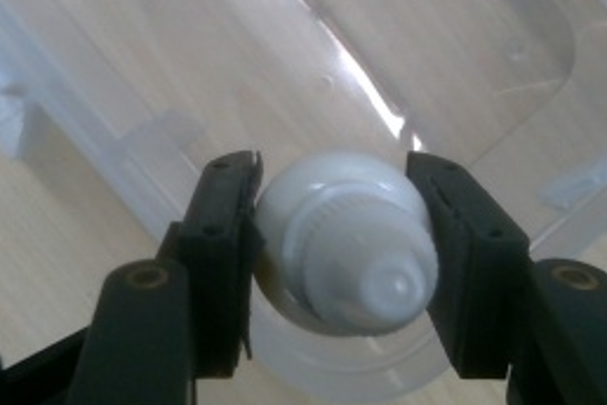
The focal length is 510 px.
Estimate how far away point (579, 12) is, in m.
0.237
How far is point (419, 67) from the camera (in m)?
0.235
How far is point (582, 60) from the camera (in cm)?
23.8
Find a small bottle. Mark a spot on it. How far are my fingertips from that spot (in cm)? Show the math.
Where the fingertips would meet: at (321, 187), depth ≈ 11.2 cm
Small bottle: at (349, 267), depth ≈ 7.1 cm
Ahead = object depth − fingertip depth = 7.1 − 11.2 = -4.1 cm
Right of the fingertips ≈ 0.1 cm
Down from the fingertips ≈ 0.9 cm
Total distance = √(ahead² + right² + down²) = √((-4.1)² + 0.1² + 0.9²) = 4.2 cm
